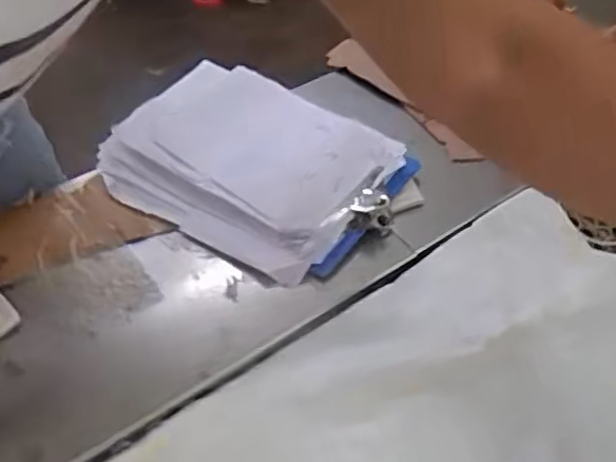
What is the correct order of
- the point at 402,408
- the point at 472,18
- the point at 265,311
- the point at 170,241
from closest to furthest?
the point at 472,18
the point at 402,408
the point at 265,311
the point at 170,241

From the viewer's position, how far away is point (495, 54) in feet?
1.018

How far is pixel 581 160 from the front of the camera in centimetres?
35.1

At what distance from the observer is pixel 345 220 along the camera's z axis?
510mm

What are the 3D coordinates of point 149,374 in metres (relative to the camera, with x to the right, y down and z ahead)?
(-0.107, 0.097, 0.441)

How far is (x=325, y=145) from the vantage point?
1.883ft

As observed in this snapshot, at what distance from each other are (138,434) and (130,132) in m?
0.259

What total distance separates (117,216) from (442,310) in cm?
26.8

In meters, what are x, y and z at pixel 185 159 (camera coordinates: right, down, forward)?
(-0.101, -0.059, 0.540)

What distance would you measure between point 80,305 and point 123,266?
44 millimetres

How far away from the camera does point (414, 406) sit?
1.396ft

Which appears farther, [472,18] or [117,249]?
[117,249]

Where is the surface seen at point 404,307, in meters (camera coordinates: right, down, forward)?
(0.072, 0.057, 0.489)

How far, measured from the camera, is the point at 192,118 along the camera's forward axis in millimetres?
574

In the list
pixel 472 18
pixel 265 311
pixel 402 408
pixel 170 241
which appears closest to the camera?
pixel 472 18

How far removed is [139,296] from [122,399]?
0.079m

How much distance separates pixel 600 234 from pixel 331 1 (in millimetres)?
351

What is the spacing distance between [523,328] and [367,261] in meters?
0.124

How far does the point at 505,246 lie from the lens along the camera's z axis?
0.505 metres

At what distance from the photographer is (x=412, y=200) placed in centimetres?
54.8

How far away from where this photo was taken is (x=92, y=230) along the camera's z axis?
1.723 ft

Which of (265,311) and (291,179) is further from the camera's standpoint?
(291,179)

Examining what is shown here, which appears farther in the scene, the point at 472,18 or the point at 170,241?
the point at 170,241
